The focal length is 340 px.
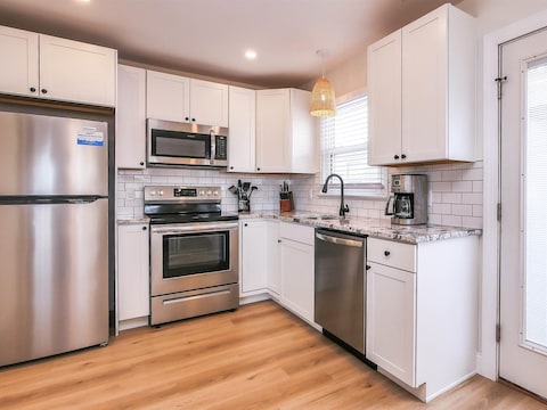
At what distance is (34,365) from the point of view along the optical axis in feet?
8.31

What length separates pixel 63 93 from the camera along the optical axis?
107 inches

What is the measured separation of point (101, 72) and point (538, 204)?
125 inches

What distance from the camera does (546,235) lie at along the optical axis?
1770 mm

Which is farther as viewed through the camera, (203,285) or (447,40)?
(203,285)

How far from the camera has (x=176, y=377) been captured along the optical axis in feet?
7.40

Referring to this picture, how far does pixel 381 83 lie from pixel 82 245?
8.07ft

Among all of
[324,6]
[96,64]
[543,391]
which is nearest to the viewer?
[543,391]

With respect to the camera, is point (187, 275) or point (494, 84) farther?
point (187, 275)

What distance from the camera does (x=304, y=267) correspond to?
2.90 meters

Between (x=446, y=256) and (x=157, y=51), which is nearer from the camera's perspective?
(x=446, y=256)

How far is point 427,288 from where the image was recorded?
72.2 inches

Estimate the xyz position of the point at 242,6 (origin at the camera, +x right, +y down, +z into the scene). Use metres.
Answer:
(-0.21, -1.40, 2.43)

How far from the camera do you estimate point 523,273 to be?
6.14 ft

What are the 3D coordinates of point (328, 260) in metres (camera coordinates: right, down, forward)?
(0.42, 0.41, 2.53)

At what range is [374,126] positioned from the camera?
97.0 inches

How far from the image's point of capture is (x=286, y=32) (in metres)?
2.77

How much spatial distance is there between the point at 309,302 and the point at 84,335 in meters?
1.69

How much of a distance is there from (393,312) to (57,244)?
7.58 feet

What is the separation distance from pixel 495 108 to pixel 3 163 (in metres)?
3.15

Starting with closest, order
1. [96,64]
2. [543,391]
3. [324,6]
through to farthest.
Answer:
[543,391]
[324,6]
[96,64]

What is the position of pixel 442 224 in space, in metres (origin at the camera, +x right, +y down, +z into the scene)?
(1.21, 0.14, 2.31)

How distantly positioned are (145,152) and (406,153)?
2.33 m
